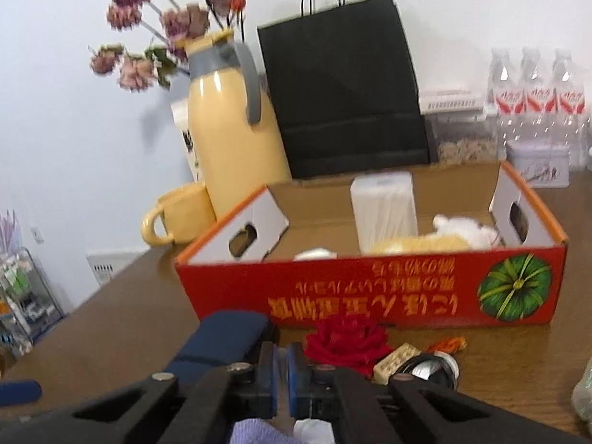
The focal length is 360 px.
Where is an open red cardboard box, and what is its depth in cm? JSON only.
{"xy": [376, 299], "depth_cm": 26.1}
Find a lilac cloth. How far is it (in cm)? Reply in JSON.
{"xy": [256, 438], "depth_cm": 16.4}
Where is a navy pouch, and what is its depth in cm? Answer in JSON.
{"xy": [223, 338], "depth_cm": 27.2}
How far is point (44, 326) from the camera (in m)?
1.564
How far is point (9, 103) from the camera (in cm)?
102.6
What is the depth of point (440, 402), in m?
0.076
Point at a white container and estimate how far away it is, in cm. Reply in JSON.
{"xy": [384, 213], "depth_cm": 34.9}
